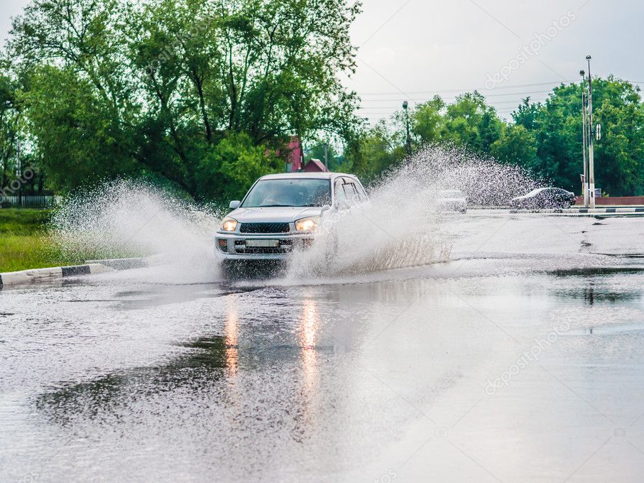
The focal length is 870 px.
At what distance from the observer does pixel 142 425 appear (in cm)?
528

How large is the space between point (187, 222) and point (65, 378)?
18232mm

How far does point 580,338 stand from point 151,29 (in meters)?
26.6

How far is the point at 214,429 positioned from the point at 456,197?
55.8 metres

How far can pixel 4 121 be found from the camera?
66128mm

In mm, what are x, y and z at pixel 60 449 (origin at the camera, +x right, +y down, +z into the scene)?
(-1459, 1160, 4817)

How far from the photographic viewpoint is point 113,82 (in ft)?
107

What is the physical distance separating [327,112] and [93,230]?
12.8 meters

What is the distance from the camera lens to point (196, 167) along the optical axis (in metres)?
32.1

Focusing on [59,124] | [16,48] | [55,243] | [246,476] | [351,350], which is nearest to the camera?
[246,476]

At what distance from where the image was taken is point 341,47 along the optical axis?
34.1 metres

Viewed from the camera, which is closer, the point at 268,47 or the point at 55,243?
the point at 55,243

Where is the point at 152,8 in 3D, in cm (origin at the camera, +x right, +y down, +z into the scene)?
(-627, -862, 3194)

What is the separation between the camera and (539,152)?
79.0 meters

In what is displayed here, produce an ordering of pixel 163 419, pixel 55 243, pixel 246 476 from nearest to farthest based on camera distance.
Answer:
pixel 246 476
pixel 163 419
pixel 55 243

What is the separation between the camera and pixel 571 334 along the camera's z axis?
331 inches

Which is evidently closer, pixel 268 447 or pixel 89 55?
pixel 268 447

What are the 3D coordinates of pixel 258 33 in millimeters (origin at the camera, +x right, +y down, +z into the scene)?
(-2415, -7961, 33039)

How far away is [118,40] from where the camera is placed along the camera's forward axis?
107ft

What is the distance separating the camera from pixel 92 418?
5.47 metres

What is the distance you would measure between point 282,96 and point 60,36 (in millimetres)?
23655

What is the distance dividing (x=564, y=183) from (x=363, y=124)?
153 feet

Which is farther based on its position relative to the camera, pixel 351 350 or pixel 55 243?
pixel 55 243
